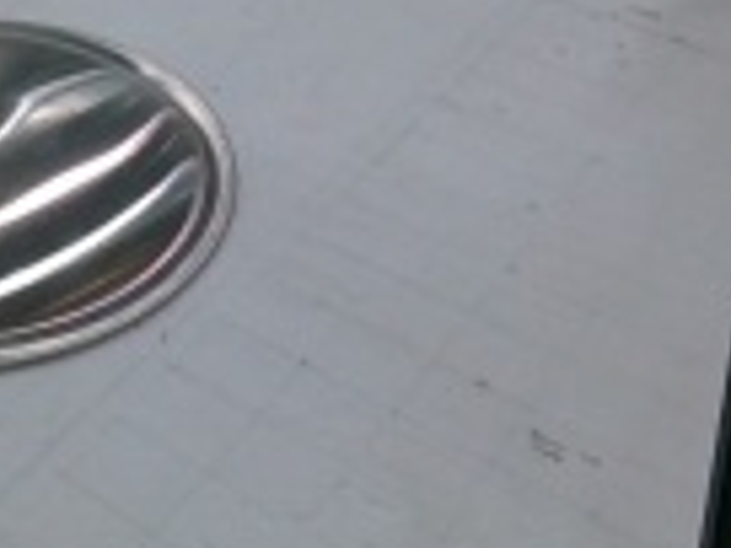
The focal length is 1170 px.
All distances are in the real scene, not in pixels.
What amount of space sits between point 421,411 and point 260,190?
84 mm

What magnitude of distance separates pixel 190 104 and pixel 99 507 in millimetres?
143

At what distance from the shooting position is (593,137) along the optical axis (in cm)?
35.9

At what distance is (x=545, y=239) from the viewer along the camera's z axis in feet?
1.052

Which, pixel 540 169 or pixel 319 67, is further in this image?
pixel 319 67

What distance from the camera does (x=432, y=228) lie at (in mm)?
317

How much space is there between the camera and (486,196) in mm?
330

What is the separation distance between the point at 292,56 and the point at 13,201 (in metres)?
0.116

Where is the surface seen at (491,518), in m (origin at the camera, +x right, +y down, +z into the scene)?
(0.025, 0.051, 0.249)

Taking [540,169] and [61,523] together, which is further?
[540,169]

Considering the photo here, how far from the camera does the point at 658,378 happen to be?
0.288m

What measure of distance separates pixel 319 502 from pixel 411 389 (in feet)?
0.132

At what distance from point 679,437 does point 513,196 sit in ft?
0.284

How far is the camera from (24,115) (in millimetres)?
313

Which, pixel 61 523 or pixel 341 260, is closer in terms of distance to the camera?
pixel 61 523

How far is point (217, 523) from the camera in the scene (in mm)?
235

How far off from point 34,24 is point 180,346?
0.484 feet

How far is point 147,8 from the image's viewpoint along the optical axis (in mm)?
378

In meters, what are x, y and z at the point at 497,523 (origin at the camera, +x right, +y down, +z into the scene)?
(0.026, 0.052, 0.248)

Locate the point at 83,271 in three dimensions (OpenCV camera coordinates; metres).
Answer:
(-0.068, -0.001, 0.276)

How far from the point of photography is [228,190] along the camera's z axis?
31.2 cm

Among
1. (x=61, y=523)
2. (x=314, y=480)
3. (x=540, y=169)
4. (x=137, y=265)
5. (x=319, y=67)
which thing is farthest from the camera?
(x=319, y=67)

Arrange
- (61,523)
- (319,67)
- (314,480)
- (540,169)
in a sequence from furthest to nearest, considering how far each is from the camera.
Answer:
(319,67)
(540,169)
(314,480)
(61,523)
